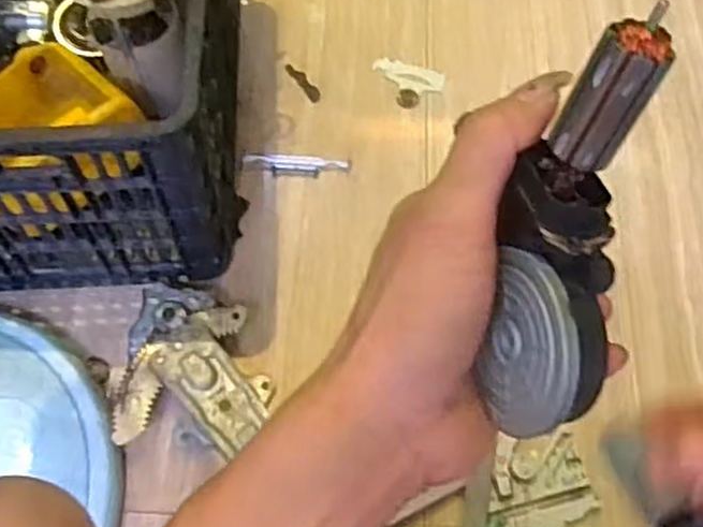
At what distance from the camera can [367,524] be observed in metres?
0.249

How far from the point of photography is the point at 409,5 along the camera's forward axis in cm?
101.5

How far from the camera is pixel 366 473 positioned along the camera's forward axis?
0.795 feet

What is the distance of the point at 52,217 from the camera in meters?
0.701

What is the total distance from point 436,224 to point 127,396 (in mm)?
569

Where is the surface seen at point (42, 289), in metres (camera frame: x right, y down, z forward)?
(-0.326, 0.026, 0.813)

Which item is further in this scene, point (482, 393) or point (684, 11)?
point (684, 11)

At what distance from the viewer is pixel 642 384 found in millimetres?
808

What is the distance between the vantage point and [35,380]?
73.7 centimetres

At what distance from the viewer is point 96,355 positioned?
783 mm

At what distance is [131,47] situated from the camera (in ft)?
2.613

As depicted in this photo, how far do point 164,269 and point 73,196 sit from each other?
0.153 meters

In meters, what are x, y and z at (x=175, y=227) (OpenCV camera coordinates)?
(-0.169, -0.036, 0.730)

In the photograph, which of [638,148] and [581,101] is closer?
[581,101]

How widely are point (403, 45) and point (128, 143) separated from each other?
0.500 meters

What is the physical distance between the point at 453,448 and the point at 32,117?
785mm

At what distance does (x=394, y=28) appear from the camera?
0.997 metres

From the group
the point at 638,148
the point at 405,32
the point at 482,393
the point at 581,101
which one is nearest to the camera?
the point at 581,101

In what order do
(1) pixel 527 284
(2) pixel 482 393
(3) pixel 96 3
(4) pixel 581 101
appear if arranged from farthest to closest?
(3) pixel 96 3 > (2) pixel 482 393 > (1) pixel 527 284 > (4) pixel 581 101

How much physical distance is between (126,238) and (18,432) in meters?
0.201

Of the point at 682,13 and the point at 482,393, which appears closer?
the point at 482,393

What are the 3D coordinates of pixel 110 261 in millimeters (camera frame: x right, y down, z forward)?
(-250, -3, 793)

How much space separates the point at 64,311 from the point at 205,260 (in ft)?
0.512
